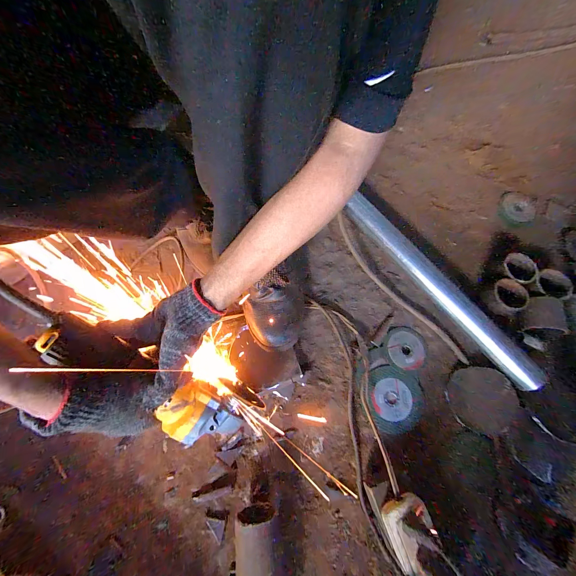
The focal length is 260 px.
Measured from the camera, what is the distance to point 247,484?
0.407 meters

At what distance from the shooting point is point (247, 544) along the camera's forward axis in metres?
0.341

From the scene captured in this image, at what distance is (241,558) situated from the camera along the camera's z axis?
1.125ft

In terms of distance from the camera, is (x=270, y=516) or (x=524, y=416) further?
(x=524, y=416)

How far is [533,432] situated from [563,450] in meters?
0.036

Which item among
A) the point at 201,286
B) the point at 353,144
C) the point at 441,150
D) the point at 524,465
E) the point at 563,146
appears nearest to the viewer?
the point at 353,144

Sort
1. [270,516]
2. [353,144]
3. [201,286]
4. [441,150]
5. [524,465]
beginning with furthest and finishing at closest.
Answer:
[441,150]
[524,465]
[270,516]
[201,286]
[353,144]

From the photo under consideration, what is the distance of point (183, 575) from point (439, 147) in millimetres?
997

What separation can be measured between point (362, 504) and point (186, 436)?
11.35 inches

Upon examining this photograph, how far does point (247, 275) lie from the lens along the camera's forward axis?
28.5 centimetres

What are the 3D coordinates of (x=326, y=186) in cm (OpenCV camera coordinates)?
(3.6, -9.5, 24.6)

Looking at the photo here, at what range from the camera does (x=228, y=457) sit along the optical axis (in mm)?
415

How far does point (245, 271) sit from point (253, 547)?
0.357m

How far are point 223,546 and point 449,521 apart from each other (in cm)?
33.4

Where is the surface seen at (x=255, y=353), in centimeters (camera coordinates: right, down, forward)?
(-5.7, 11.4, 45.2)

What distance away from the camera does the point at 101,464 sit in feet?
1.349

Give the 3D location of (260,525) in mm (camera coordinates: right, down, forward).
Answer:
(-37, 314, 344)

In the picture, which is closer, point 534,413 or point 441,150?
point 534,413

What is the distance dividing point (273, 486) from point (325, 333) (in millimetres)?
256

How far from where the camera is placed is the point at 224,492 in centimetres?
39.8

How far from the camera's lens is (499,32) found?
60.2 centimetres

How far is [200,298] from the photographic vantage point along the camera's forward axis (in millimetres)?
293

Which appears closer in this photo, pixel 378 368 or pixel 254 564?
pixel 254 564
